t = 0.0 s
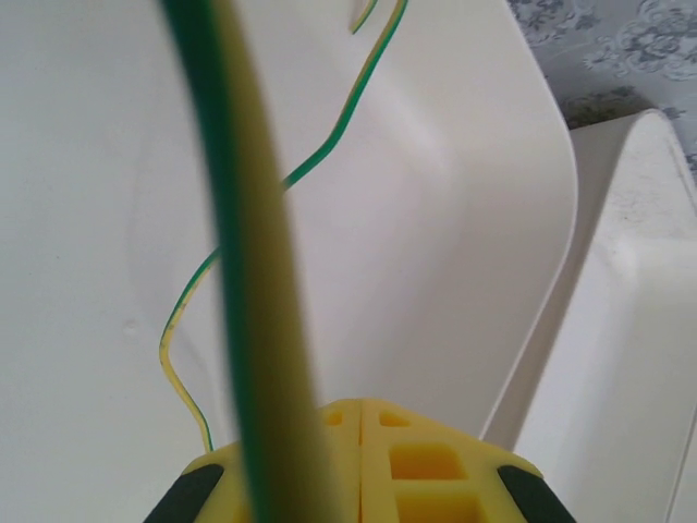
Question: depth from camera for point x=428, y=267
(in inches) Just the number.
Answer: 9.5

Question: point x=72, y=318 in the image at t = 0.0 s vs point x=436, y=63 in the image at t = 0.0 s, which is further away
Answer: point x=436, y=63 in the image at t = 0.0 s

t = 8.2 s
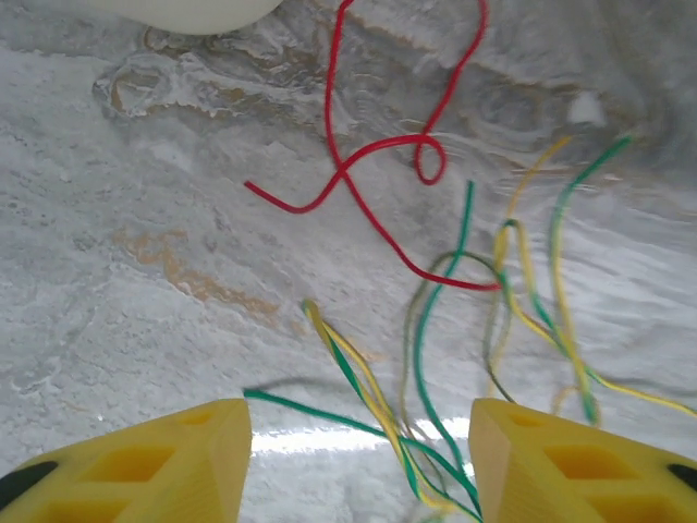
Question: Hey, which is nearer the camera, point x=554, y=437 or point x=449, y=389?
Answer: point x=554, y=437

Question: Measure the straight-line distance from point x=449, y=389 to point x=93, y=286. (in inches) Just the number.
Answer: 6.4

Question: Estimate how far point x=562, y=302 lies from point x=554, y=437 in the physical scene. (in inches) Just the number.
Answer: 6.5

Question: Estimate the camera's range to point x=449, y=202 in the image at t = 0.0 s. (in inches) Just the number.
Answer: 9.8

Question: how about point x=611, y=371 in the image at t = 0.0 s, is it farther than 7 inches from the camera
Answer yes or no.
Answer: Yes

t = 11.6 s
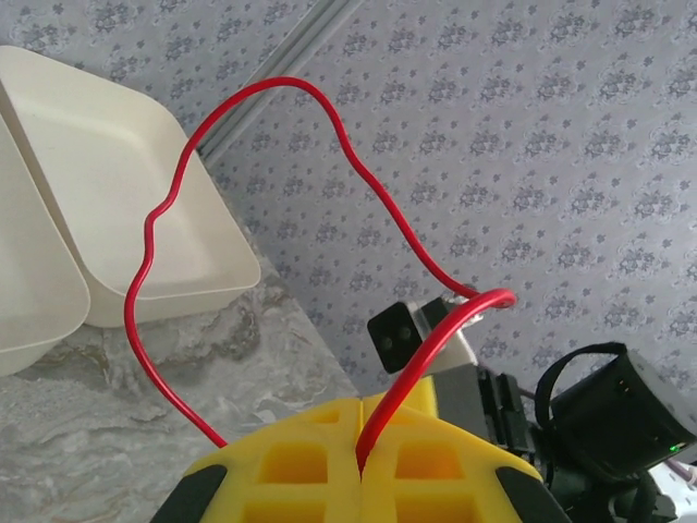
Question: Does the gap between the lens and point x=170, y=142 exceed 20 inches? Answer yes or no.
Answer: Yes

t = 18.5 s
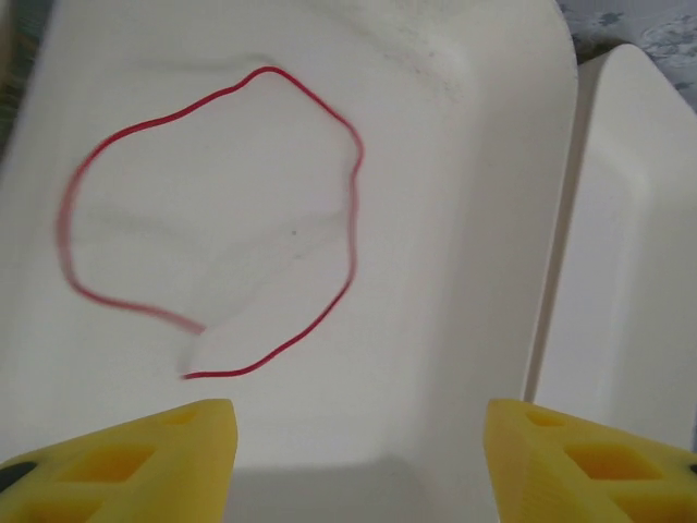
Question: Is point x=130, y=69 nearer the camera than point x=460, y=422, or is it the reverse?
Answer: point x=130, y=69

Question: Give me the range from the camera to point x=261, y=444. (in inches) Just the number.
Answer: 9.4

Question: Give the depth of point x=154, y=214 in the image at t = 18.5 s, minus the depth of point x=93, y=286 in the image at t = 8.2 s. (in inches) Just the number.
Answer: 1.4

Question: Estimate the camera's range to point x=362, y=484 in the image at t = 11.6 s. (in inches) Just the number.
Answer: 2.4

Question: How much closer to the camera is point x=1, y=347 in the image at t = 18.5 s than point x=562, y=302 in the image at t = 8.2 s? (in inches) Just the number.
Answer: 2.0

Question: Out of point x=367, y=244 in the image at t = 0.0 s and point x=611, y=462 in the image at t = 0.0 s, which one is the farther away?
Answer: point x=611, y=462 in the image at t = 0.0 s

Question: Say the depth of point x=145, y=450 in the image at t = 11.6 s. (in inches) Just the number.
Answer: 16.4

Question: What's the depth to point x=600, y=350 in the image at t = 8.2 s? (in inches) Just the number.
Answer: 8.9

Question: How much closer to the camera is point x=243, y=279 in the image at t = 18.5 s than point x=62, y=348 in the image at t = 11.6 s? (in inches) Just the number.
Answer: 7.3

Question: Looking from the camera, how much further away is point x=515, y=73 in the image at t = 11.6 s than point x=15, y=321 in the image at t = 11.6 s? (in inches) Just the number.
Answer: 11.3

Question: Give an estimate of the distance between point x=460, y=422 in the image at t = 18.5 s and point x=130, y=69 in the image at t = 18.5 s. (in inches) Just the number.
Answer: 10.4

